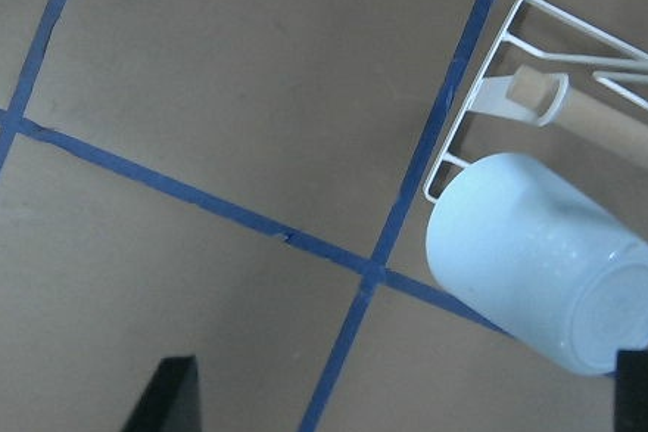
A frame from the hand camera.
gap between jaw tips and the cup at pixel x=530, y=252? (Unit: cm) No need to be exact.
13 cm
